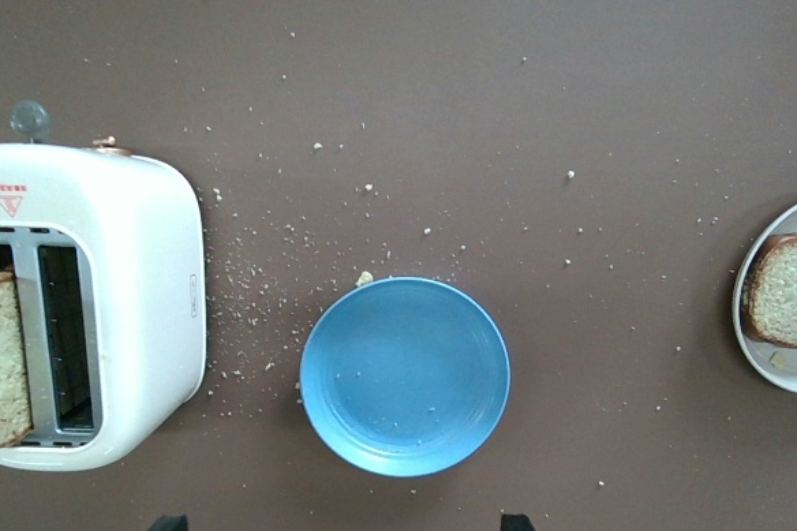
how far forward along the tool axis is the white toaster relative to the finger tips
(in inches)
7.6

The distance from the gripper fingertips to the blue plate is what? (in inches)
14.0

